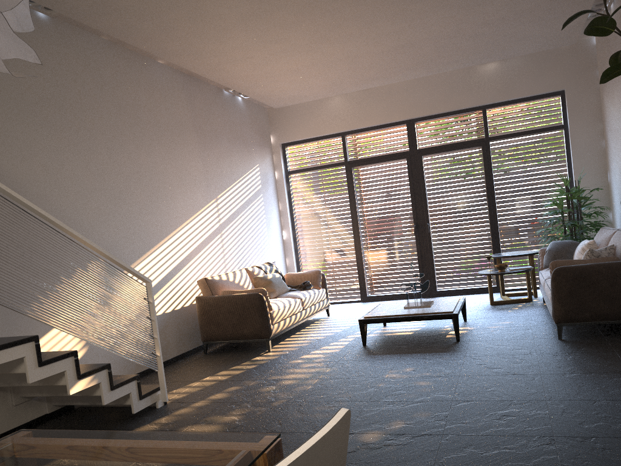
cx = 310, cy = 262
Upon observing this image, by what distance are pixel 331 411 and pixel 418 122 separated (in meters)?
6.11

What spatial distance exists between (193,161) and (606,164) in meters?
5.81

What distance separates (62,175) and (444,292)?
6.02 metres

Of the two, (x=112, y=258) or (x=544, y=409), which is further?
(x=112, y=258)

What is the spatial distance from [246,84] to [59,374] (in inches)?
197

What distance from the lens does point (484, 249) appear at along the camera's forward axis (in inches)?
336

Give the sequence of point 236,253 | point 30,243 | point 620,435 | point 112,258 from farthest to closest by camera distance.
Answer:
point 236,253
point 112,258
point 30,243
point 620,435

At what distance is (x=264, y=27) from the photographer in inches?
216

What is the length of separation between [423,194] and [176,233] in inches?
165

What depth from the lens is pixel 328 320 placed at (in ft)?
25.4

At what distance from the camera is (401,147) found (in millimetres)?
8840

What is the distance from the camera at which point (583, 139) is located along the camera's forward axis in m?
7.77

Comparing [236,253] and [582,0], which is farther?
[236,253]

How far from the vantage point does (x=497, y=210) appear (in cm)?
842

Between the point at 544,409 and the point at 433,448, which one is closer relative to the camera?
the point at 433,448

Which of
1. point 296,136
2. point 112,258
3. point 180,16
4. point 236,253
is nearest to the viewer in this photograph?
point 112,258

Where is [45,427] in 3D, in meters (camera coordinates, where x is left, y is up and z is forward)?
(2.12, -1.31, 4.28)

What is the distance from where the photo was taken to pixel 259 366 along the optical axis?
5.47 metres

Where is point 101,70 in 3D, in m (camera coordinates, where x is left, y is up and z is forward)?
(2.14, 1.96, 5.50)

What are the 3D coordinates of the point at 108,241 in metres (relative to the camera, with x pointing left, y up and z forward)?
(2.01, 0.21, 5.34)

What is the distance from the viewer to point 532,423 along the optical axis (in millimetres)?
3177

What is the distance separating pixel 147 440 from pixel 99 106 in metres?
4.65

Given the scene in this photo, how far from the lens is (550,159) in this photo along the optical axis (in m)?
8.10
